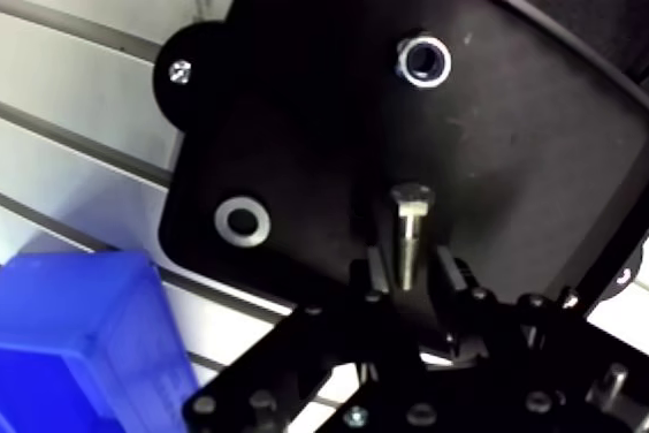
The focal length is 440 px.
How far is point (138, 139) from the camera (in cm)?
17.1
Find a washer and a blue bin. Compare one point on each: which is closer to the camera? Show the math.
Washer: at (238, 203), depth ≈ 17.6 cm
Blue bin: at (73, 344), depth ≈ 13.2 cm
Compare the depths: 13.2 < 17.6
Closer to the camera: blue bin
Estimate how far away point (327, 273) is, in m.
0.20
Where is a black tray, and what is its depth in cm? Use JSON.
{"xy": [544, 149], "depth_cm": 16.4}
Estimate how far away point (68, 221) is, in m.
0.19
